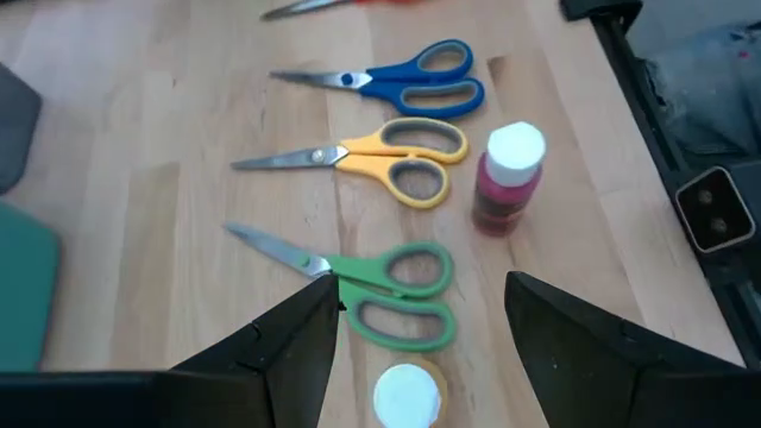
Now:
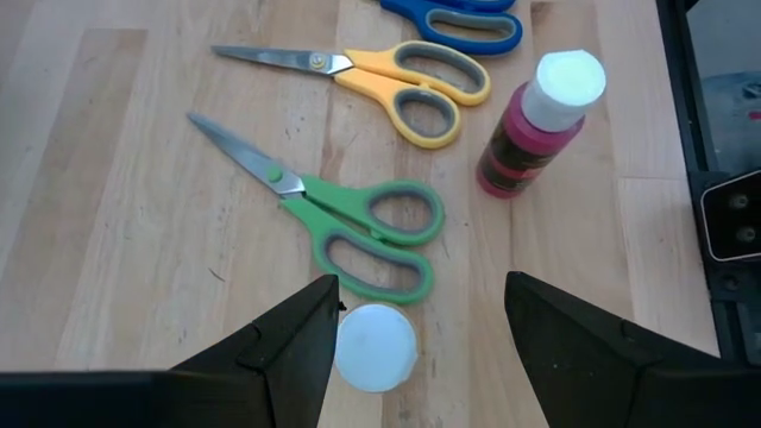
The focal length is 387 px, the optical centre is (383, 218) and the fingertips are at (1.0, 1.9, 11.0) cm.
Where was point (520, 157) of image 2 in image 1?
[498, 208]
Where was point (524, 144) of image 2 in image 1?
[498, 199]
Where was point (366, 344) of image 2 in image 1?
[397, 398]
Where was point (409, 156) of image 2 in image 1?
[412, 218]
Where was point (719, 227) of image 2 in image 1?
[696, 222]
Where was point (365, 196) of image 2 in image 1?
[382, 263]
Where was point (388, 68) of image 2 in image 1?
[378, 148]
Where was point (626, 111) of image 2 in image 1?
[591, 133]
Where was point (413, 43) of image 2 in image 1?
[394, 121]
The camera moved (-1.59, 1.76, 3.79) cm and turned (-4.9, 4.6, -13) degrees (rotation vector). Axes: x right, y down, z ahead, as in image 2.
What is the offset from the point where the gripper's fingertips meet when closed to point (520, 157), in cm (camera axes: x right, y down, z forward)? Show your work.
Match in image 1: (498, 208)
Lens distortion: small
Without the rotation = (498, 208) rotated by (4.9, -4.6, 13) degrees = (468, 198)
Disparity in x = 468 - 520 = -52 px
Pixels from centre = 468 - 383 = 85 px
Depth = (focal length · move right - pixels from centre · move ahead) / disparity = (387 · (-1.59) - 85 · 3.79) / (-52) = (-615.33 - 322.15) / (-52) = -937.48 / (-52) = 18.0 cm
Right of the camera = (x - centre x) · depth / focal length = (520 - 383) · 18.0 / 387 = 6.4 cm
Down from the camera = (y - centre y) · depth / focal length = (157 - 218) · 18.0 / 387 = -2.8 cm
Offset = (right, down, depth) - fingertips = (6.4, -2.8, 18.0) - (1.0, 1.9, 11.0) = (5.4, -4.7, 7.0) cm
Between the fingers? no
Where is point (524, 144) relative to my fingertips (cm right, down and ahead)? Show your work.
Match in image 1: (498, 199)
Lens distortion: small
Without the rotation = (498, 199) rotated by (4.9, -4.6, 13) degrees = (471, 189)
Disparity in x = 471 - 524 = -53 px
Pixels from centre = 471 - 383 = 88 px
Depth = (focal length · move right - pixels from centre · move ahead) / disparity = (387 · (-1.59) - 88 · 3.79) / (-53) = (-615.33 - 333.52) / (-53) = -948.85 / (-53) = 17.9 cm
Right of the camera = (x - centre x) · depth / focal length = (524 - 383) · 17.9 / 387 = 6.5 cm
Down from the camera = (y - centre y) · depth / focal length = (144 - 218) · 17.9 / 387 = -3.4 cm
Offset = (right, down, depth) - fingertips = (6.5, -3.4, 17.9) - (1.0, 1.9, 11.0) = (5.5, -5.3, 6.9) cm
Between the fingers? no
